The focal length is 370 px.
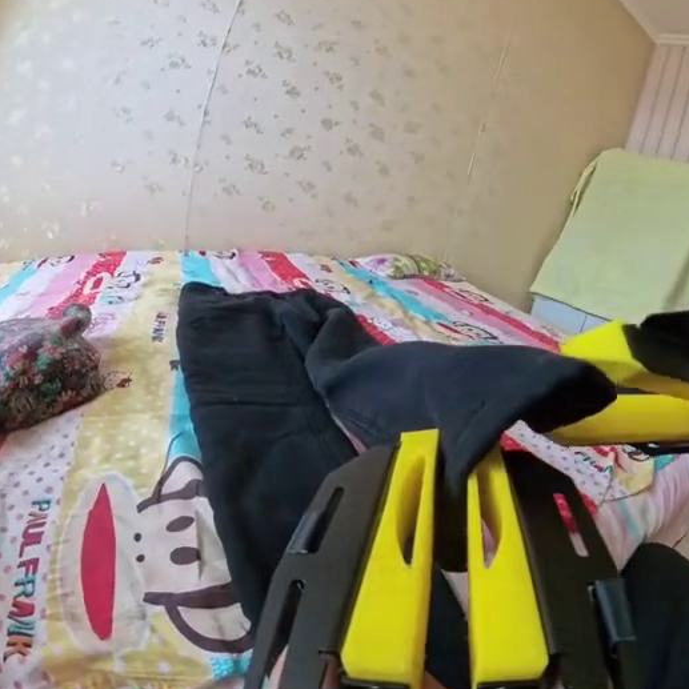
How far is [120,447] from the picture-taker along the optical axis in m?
0.397

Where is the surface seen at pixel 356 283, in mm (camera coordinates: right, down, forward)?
(41, -239, 1496)

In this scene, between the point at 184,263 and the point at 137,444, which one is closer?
the point at 137,444

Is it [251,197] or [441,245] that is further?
[441,245]

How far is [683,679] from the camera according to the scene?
0.145 metres

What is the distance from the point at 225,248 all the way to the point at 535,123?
1.856 meters

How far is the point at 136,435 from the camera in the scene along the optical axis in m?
0.421

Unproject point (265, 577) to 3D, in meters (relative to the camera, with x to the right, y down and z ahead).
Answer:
(-0.067, 0.164, 0.243)

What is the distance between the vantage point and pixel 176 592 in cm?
23.2

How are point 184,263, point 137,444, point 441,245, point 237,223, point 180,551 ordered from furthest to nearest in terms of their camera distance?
point 441,245 → point 237,223 → point 184,263 → point 137,444 → point 180,551

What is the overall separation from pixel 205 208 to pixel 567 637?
181.7cm

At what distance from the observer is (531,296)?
246.8 centimetres

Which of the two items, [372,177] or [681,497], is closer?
[681,497]

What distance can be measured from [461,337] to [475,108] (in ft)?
5.084

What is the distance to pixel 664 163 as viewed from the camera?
1713mm

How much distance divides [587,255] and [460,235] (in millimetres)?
884

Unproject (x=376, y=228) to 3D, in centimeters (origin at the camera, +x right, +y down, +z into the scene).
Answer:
(14.2, -59.5, 193.5)

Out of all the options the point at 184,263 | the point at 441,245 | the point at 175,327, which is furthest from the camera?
the point at 441,245

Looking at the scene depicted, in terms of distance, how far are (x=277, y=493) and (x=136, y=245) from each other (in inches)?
62.27

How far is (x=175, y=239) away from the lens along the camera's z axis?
63.14 inches

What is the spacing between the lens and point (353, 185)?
180.9 centimetres

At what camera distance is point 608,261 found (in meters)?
1.997

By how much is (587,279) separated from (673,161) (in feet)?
3.300
